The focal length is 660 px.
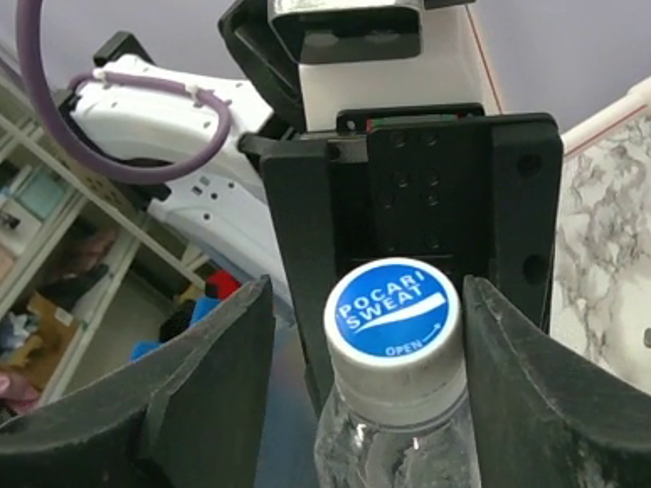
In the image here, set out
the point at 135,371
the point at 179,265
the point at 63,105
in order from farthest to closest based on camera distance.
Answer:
1. the point at 179,265
2. the point at 63,105
3. the point at 135,371

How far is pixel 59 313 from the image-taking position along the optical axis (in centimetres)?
241.3

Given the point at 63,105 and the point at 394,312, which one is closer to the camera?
the point at 394,312

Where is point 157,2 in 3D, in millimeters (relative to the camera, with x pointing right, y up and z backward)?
(-179, 258, -709)

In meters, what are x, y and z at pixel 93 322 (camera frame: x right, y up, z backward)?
(-0.830, -0.278, -2.481)

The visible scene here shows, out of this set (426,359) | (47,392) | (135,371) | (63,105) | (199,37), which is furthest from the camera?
(47,392)

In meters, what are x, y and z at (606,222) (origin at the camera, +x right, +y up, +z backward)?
(0.286, 0.021, -0.648)

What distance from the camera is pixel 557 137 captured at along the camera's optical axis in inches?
7.46

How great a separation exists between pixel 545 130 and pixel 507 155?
14 mm

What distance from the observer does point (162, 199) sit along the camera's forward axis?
540 mm

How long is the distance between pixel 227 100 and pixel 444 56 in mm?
224

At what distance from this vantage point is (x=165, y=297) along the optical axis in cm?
297.1

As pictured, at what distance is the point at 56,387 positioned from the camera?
2227 mm

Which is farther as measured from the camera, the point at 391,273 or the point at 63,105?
the point at 63,105

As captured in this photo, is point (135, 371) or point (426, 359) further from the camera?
point (426, 359)

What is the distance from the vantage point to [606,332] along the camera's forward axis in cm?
56.4

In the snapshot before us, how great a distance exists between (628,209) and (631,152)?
3.44 inches

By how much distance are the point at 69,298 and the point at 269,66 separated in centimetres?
250.9

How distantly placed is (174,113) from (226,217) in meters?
0.141

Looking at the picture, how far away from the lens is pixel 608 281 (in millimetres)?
597

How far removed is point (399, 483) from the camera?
0.499 ft

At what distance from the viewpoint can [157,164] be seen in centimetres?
46.1

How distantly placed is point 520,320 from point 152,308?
9.477ft
